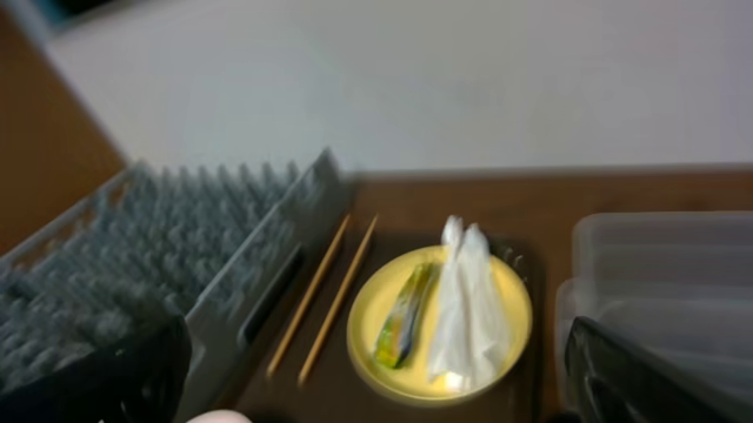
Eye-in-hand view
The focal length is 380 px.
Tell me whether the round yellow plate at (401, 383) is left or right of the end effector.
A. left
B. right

B

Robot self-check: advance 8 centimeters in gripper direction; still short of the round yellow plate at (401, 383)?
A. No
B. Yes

B

